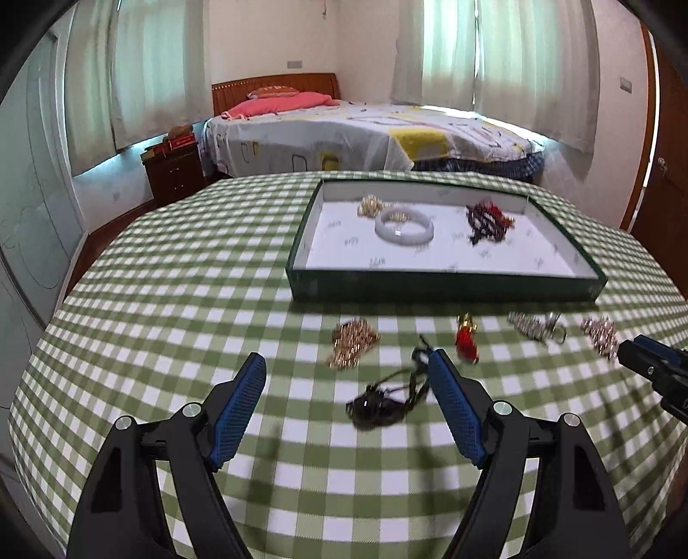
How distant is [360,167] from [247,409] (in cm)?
66.7

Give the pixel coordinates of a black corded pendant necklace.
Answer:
(389,397)

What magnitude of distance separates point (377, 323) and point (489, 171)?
100.9 cm

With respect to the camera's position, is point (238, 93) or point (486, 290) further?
point (238, 93)

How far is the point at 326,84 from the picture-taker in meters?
2.191

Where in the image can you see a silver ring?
(537, 327)

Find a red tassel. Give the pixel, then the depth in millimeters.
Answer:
[499,212], 324 millimeters

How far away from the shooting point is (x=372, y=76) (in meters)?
1.921

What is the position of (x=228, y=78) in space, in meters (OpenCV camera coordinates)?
(-1.069, -1.876, 1.621)

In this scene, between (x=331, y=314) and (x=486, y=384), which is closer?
(x=486, y=384)

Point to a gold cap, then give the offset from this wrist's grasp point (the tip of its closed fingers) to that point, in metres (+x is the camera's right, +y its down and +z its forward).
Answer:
(466,323), offset (0.092, -0.007, 0.059)

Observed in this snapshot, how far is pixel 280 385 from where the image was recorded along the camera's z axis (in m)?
0.161

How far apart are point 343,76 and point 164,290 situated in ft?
9.698

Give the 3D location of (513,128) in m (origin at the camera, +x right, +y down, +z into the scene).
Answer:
(1.103, -1.065, 1.258)

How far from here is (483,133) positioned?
97.7cm

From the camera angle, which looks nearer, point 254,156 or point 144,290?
point 144,290

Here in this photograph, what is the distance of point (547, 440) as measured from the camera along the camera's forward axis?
56mm

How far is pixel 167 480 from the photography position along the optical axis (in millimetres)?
100

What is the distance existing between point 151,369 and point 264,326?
0.347ft

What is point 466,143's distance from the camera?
2.317 ft

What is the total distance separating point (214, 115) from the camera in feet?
5.607
